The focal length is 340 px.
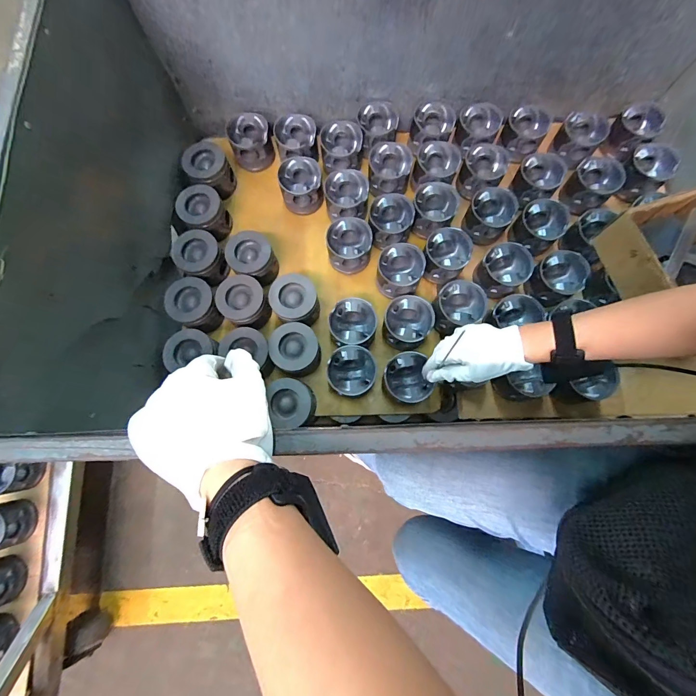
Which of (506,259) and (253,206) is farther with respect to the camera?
(253,206)

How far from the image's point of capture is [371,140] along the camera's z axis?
73.3 centimetres

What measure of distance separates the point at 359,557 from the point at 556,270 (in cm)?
79.0

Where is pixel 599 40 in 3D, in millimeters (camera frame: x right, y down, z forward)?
(463, -567, 632)

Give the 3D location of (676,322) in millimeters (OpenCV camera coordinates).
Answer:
(338, -26, 352)

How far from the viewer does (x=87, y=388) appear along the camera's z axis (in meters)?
0.47

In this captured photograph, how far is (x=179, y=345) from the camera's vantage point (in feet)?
2.03

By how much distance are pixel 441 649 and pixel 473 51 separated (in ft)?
4.16

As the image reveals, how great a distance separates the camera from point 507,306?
638 mm

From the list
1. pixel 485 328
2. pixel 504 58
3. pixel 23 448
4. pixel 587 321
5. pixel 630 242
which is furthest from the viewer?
pixel 504 58

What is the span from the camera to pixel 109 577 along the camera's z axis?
2.887 ft

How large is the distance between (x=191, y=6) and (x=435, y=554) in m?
0.96

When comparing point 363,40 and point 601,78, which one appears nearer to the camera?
point 363,40

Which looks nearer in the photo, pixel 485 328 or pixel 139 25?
pixel 485 328

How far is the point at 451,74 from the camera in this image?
689 millimetres

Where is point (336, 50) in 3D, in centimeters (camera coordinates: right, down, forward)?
(-2.2, -55.6, 64.0)

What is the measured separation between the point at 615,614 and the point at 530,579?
31.2cm

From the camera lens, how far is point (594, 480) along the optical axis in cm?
35.6

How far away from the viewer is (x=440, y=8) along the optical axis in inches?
22.93

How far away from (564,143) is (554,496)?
758 mm

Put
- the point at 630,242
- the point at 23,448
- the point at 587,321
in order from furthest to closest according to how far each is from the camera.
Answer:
the point at 630,242 → the point at 587,321 → the point at 23,448

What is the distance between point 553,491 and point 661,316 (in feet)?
0.71

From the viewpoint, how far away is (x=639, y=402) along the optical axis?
2.180 feet
